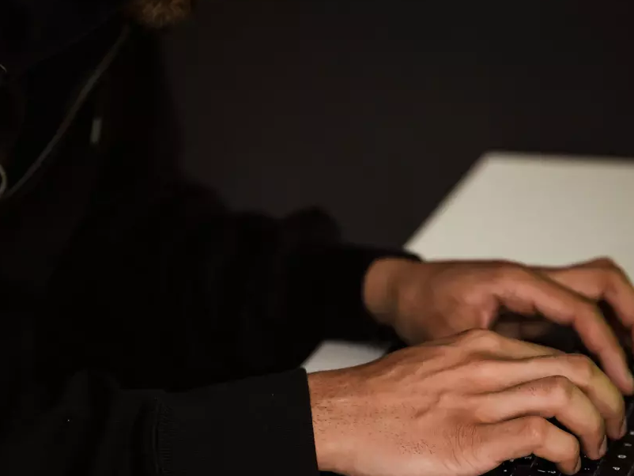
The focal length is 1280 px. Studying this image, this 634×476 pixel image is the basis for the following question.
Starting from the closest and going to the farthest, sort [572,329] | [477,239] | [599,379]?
[599,379] < [572,329] < [477,239]

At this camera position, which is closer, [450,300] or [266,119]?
[450,300]

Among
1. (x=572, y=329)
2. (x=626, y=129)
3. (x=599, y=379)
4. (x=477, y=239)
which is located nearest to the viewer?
(x=599, y=379)

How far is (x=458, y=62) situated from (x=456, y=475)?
5.00 ft

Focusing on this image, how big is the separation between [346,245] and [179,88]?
1293 millimetres

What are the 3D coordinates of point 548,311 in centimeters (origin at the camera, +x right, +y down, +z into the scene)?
(19, 6, 105)

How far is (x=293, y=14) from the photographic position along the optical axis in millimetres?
2370

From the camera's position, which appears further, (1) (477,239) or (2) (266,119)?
(2) (266,119)

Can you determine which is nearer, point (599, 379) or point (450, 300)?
point (599, 379)

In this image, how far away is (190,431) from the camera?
864 mm

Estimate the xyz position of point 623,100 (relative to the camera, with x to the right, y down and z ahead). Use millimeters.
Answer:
(530, -239, 2214)

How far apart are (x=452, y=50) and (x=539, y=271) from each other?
4.09 feet

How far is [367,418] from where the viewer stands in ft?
2.89

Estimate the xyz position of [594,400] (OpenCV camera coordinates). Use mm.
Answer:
(193, 113, 894)

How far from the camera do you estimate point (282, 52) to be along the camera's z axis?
241cm

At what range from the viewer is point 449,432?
0.87m

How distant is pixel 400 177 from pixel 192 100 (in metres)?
0.43

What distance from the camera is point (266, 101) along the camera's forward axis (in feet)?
8.02

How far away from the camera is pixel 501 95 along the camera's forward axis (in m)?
2.28

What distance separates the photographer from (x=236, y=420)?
87 centimetres

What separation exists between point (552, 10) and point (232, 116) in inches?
25.5

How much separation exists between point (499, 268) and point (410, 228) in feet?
4.49

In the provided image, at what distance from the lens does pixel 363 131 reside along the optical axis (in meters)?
2.41
